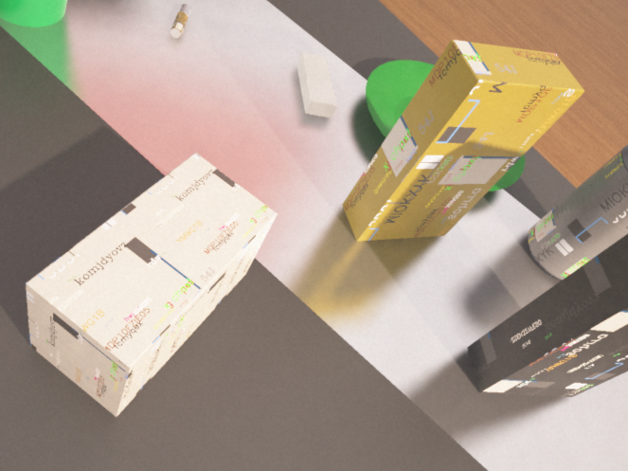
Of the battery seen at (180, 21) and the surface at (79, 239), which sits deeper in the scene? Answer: the battery seen at (180, 21)
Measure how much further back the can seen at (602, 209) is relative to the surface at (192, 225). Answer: 5.6 in
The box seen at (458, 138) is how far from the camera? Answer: 14.3 in
